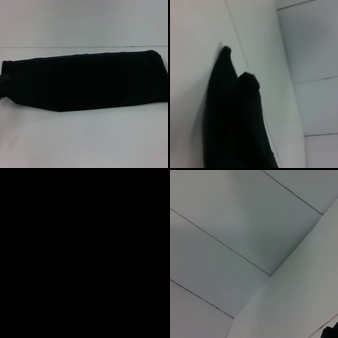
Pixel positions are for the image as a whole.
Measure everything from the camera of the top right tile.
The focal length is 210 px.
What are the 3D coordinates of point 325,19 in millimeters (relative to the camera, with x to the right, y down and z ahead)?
(290, -262, 886)

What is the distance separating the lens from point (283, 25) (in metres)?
0.920

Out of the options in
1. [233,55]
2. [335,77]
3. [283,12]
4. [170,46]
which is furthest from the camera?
[335,77]

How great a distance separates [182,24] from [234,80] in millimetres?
110

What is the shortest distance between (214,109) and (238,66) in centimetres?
12.9

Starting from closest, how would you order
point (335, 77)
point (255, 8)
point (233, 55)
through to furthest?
point (233, 55) → point (255, 8) → point (335, 77)

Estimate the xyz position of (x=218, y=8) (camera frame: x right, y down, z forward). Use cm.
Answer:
(-5.1, -10.7, 30.6)

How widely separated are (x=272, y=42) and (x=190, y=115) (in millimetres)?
543

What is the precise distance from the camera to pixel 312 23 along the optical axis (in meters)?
0.902

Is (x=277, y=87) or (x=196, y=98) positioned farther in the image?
(x=277, y=87)

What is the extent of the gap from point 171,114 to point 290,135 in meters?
0.680

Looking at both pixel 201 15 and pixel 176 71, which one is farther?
pixel 201 15

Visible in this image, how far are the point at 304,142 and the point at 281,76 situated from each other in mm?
646

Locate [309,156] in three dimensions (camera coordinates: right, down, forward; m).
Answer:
(0.312, 0.405, 1.209)

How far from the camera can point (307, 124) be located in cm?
126.3

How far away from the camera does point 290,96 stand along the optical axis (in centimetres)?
97.3

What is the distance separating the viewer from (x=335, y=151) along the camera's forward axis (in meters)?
1.188

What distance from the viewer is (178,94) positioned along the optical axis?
7.32 inches

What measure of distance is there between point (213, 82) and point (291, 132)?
640 millimetres

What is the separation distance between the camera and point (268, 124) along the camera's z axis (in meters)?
0.496

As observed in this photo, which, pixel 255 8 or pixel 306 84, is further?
pixel 306 84

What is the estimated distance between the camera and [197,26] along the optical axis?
23.9 cm

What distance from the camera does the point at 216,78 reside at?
0.255 m
